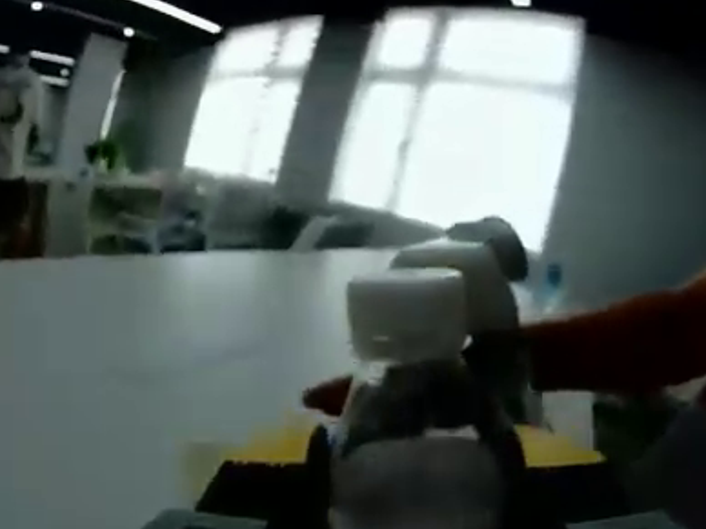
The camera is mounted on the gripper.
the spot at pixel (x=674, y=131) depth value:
1.73 metres
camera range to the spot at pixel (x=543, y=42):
2.18 metres
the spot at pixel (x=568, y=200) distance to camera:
2.19 metres
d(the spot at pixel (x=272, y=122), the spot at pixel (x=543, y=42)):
2.57 metres
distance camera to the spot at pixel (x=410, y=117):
2.79 metres
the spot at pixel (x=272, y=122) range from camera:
3.61 metres
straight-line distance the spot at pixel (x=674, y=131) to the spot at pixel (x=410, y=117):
1.94 metres
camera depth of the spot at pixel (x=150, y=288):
0.81 metres
